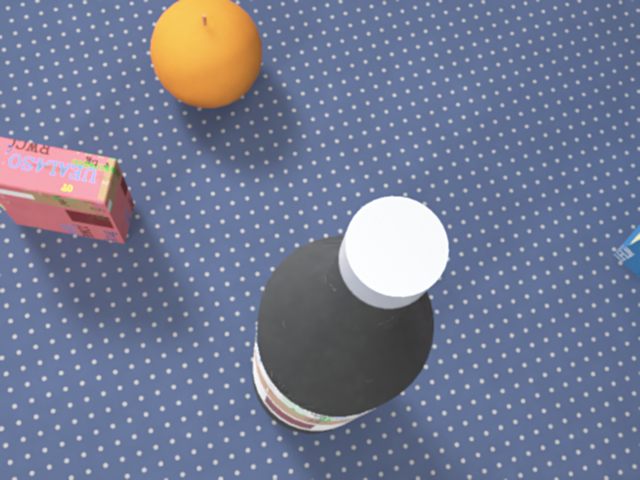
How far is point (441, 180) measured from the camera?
1.847ft

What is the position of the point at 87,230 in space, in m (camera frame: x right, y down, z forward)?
(-0.151, -0.006, 0.511)

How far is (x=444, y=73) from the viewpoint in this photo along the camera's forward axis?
58.8cm

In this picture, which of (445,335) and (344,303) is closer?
(344,303)

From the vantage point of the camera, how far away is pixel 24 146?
45.5 cm

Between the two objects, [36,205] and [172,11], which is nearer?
[36,205]

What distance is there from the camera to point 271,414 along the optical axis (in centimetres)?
48.3

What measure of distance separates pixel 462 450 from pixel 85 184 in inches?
11.33

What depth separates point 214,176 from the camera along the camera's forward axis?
54.8 cm

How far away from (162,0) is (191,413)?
11.84 inches

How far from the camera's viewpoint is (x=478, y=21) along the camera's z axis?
604mm

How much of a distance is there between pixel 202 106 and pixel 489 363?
25.9cm

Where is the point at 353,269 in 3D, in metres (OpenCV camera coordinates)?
(0.010, 0.008, 0.225)

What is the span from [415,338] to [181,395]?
0.780 ft

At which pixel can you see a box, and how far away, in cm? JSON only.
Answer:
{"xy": [64, 191], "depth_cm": 45.0}

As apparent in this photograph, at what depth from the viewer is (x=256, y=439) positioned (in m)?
0.500

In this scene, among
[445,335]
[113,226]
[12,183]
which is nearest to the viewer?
[12,183]

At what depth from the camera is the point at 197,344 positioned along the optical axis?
0.514 meters
